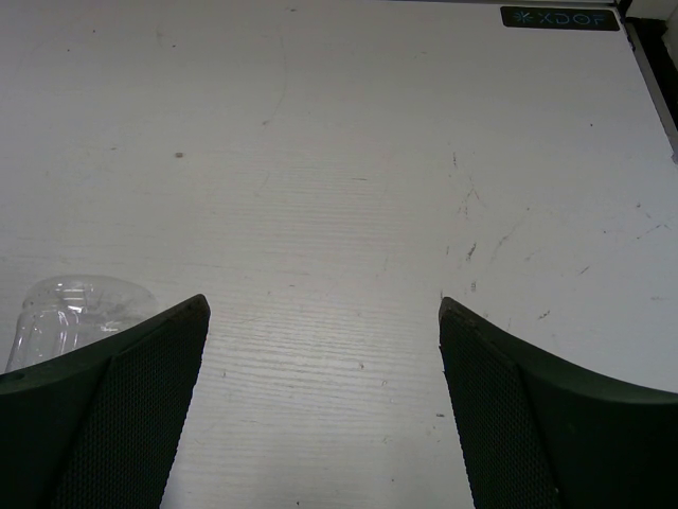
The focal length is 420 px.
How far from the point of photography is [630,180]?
0.311 meters

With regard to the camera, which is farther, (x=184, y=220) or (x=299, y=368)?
(x=184, y=220)

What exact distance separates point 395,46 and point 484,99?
0.101 metres

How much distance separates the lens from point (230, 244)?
0.942 ft

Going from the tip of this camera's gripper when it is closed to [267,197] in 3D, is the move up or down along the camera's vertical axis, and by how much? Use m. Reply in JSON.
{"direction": "up", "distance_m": 0.063}

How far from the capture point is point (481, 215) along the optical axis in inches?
11.66

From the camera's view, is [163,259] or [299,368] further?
[163,259]

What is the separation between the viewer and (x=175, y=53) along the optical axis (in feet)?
1.263

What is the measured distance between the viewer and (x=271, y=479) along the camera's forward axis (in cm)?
21.9

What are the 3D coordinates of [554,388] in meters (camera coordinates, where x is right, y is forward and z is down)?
(0.037, 0.071, 0.022)

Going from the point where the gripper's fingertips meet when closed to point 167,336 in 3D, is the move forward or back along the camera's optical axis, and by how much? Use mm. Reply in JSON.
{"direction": "back", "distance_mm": 35}

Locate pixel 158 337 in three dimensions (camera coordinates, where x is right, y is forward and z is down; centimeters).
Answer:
(-4.8, 10.9, 2.0)

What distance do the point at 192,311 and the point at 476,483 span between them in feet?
0.317

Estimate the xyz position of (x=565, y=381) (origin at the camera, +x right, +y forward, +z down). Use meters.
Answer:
(0.041, 0.075, 0.022)

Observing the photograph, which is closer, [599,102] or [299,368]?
[299,368]

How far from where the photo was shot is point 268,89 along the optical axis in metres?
0.360

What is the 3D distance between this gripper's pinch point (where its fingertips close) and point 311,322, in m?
0.113

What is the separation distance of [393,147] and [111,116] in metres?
0.239

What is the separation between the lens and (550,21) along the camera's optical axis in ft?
1.325

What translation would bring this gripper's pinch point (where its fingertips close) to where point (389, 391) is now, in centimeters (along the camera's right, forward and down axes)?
(3.5, 9.0, 5.9)

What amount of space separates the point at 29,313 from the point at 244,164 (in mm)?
175

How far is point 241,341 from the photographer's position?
0.835ft

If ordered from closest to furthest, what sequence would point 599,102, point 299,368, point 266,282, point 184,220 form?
point 299,368
point 266,282
point 184,220
point 599,102

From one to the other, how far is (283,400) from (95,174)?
22.9cm

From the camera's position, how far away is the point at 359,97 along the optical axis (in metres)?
0.355

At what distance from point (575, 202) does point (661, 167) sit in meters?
0.083

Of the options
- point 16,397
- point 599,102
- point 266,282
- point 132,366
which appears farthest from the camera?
point 599,102
